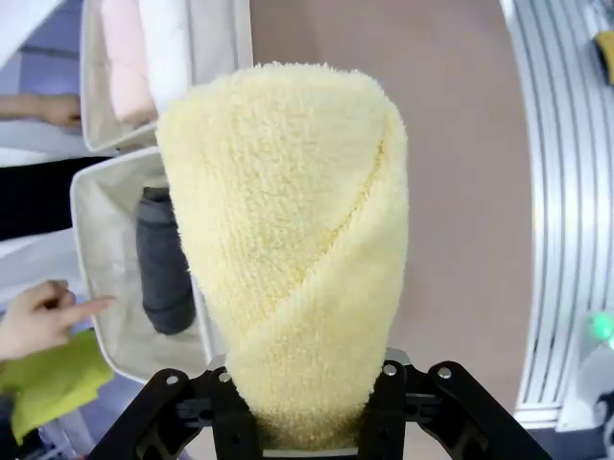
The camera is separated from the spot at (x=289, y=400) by 3.7 in.
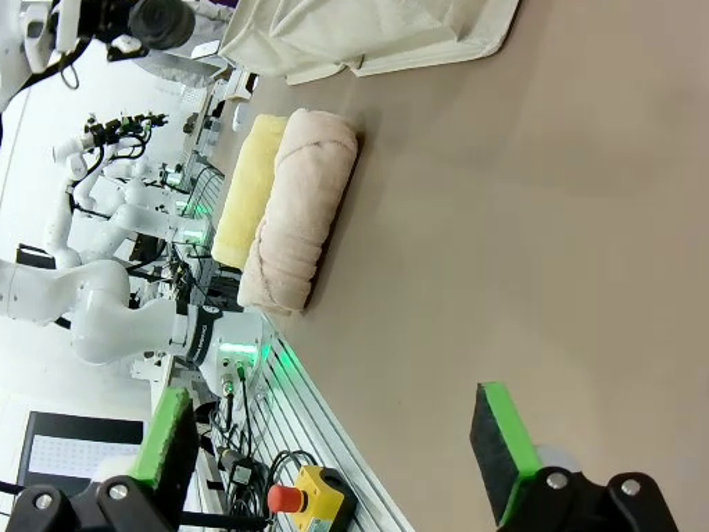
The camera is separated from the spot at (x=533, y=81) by 11.9 in.
